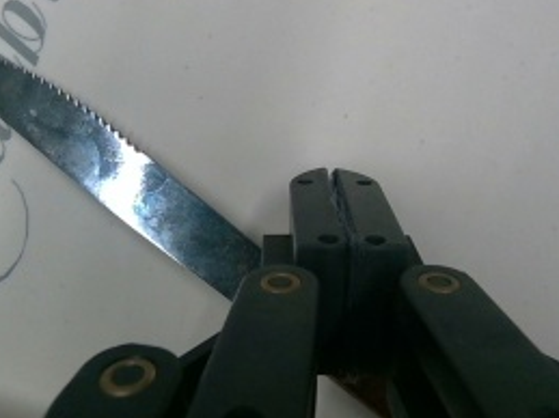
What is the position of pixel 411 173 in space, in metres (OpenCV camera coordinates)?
(0.031, -0.008, 0.110)

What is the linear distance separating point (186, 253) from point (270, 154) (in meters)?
0.031

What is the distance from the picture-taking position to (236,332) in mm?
64

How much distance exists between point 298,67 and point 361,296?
60 millimetres

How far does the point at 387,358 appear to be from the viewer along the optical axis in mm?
81

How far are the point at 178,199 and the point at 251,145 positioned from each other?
2.2 centimetres

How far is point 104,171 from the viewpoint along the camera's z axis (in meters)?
0.114

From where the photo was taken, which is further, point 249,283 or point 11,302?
point 11,302

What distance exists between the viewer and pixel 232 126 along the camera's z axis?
0.113 metres

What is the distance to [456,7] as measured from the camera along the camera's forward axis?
0.367 feet

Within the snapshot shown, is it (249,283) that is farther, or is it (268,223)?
(268,223)

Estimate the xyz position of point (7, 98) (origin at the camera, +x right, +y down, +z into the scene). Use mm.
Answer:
(-65, -27, 116)

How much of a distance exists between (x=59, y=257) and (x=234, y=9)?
0.238 ft

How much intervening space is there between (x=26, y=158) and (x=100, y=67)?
0.028 m

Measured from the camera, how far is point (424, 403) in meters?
0.070

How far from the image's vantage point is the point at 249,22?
11.4 centimetres

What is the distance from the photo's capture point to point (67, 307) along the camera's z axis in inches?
4.43

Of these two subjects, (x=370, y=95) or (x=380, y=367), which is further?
(x=370, y=95)

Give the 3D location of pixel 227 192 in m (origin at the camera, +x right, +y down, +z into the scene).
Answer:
(-0.012, -0.004, 0.112)

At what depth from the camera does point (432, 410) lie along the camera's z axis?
6.8cm

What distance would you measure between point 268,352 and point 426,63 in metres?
0.083
